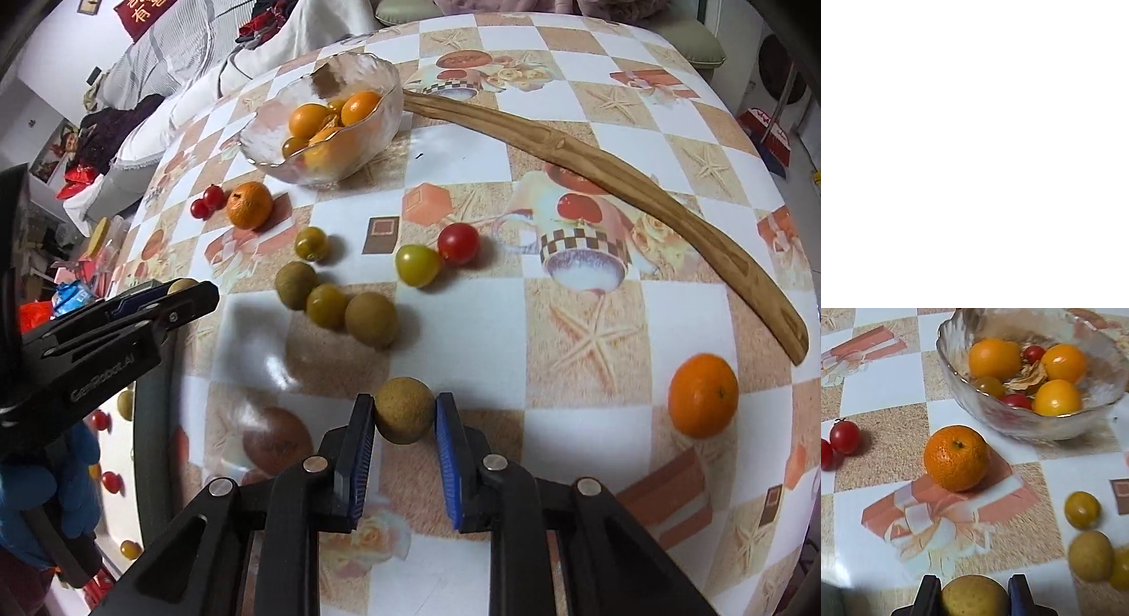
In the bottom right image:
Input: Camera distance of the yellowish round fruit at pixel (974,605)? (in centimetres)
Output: That's 10.5 cm.
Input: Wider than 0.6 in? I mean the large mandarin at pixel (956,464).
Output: Yes
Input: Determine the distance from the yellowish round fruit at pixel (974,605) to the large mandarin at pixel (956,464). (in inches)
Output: Roughly 3.0 in in a straight line.
